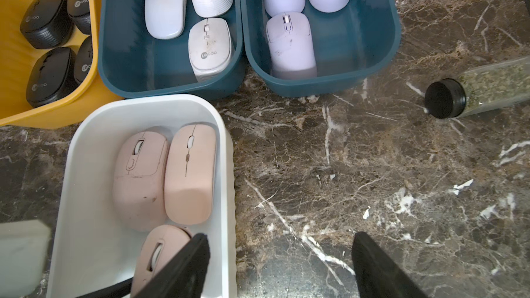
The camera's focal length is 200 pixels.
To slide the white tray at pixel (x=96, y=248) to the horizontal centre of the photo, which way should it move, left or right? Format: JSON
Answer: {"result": "right"}
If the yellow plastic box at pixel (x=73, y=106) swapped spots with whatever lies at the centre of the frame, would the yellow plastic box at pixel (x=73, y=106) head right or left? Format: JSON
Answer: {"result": "right"}
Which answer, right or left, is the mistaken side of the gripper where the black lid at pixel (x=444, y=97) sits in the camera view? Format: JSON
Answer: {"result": "left"}
